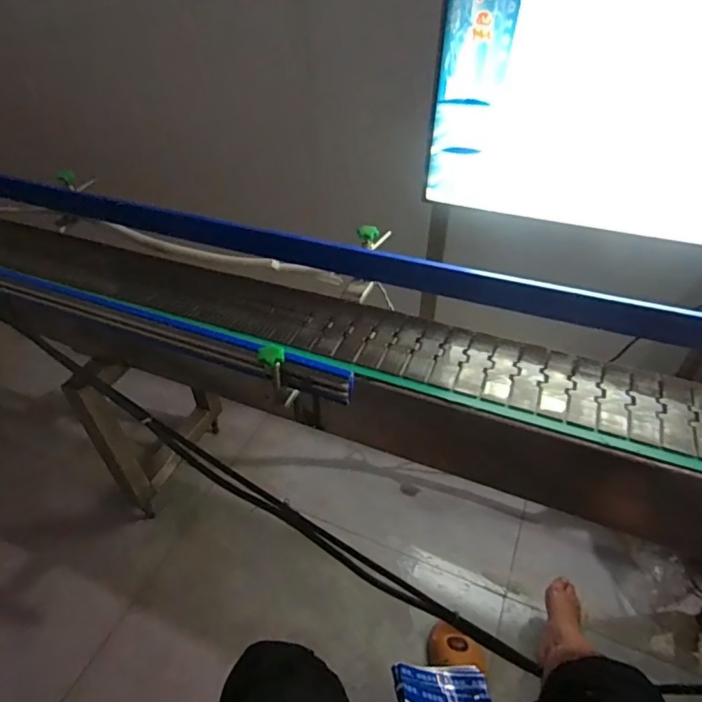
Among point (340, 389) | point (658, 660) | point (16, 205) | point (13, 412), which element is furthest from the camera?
point (13, 412)

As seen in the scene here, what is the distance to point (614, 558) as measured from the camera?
1232 millimetres

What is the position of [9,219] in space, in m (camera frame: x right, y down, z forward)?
(-0.845, -0.322, 1.195)

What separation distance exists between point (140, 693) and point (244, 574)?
12.21 inches

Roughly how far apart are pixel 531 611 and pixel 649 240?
33.42 inches

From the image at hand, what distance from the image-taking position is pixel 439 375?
776 mm

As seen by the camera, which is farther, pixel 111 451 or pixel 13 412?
pixel 13 412

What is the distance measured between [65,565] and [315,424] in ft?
2.644

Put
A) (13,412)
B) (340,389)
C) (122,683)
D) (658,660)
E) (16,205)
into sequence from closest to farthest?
(340,389), (122,683), (658,660), (16,205), (13,412)

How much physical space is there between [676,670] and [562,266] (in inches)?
35.93

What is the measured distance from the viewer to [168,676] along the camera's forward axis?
98.8cm

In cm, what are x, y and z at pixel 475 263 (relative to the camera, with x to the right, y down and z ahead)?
(30.8, -21.6, 129.9)

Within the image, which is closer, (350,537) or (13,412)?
(350,537)

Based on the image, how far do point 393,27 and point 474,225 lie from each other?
64.9 centimetres

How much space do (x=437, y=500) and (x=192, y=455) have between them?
705 mm

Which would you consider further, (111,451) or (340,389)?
(111,451)

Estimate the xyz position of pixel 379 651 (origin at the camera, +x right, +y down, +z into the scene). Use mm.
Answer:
(59, 653, 1061)

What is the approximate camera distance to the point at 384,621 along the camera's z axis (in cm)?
111.2

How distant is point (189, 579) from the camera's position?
3.698 feet

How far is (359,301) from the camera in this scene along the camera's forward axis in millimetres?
938

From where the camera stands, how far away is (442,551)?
1290mm

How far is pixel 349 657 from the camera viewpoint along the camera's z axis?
104.5 cm

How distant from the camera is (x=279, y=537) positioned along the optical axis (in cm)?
123.5
